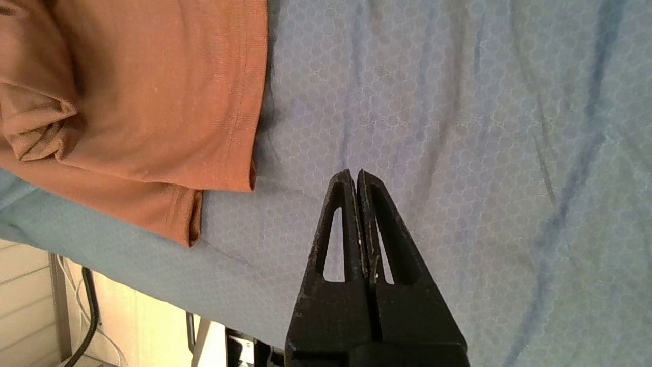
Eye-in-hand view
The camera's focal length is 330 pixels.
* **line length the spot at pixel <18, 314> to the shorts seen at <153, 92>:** 64 inches.
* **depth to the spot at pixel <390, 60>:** 8 inches.
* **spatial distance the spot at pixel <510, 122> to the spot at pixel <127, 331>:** 62 inches.
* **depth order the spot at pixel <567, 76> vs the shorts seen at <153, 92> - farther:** The shorts seen at <153, 92>.
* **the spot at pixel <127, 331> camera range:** 52 inches.
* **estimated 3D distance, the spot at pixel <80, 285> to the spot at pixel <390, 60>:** 65 inches.
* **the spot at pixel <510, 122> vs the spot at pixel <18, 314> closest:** The spot at pixel <510, 122>.
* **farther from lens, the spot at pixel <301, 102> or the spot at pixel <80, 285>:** The spot at pixel <80, 285>.
